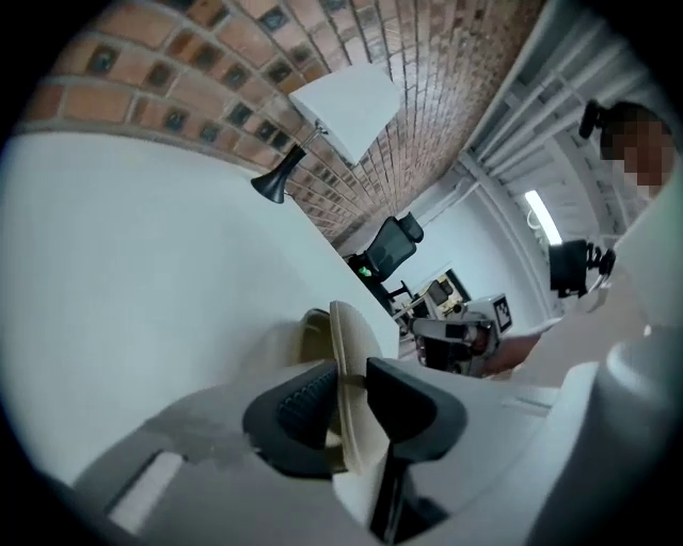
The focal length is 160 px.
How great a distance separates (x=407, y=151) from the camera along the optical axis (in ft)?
2.71

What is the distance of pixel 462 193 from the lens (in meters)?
1.99

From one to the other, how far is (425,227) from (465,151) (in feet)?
4.09

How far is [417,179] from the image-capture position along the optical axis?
4.989 ft

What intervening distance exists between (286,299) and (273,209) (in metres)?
0.23

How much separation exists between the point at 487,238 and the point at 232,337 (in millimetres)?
3031

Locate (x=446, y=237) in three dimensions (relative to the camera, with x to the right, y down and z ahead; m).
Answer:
(1.586, -0.612, 2.243)

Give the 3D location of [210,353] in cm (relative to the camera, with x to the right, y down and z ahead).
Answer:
(-10.8, 6.2, 10.0)

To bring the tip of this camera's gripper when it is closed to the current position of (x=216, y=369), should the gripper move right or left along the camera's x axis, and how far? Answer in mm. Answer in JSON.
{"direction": "left", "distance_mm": 108}

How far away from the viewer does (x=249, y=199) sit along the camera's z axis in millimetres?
274

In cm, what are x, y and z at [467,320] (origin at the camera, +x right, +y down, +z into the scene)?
(20.3, 7.3, 22.4)

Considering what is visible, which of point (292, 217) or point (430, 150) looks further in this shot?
point (430, 150)

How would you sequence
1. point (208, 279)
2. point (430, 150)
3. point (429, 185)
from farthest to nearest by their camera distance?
point (429, 185), point (430, 150), point (208, 279)

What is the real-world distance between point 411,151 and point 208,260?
122.1cm

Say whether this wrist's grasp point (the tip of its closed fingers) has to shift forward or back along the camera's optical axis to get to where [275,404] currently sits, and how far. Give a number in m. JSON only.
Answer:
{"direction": "back", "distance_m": 0.059}

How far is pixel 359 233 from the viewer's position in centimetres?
179.7

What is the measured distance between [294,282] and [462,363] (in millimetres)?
291

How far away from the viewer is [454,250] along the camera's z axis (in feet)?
7.34

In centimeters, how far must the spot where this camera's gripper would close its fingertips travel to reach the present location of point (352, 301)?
22.7

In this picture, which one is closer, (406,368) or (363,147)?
(406,368)

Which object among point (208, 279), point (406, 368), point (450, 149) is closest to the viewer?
point (406, 368)

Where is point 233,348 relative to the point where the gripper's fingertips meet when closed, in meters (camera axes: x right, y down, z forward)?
(-0.105, 0.009, 0.007)

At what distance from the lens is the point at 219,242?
17.0 cm

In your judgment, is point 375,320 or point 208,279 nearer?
point 208,279

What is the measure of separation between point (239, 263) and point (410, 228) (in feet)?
4.79

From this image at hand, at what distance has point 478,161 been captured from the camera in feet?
4.81

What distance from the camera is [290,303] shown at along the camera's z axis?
0.20m
